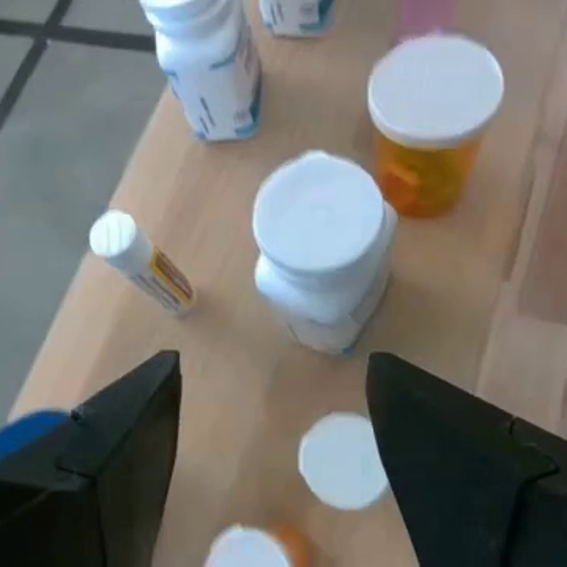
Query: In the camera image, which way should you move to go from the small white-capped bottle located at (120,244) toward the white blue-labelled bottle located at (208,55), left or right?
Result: right
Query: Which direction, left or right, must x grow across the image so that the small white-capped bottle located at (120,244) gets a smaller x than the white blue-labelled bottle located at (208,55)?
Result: right
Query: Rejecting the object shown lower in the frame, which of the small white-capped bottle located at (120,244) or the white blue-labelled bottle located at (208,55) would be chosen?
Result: the white blue-labelled bottle
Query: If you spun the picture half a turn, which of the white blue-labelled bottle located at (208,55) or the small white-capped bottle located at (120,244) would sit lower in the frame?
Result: the white blue-labelled bottle
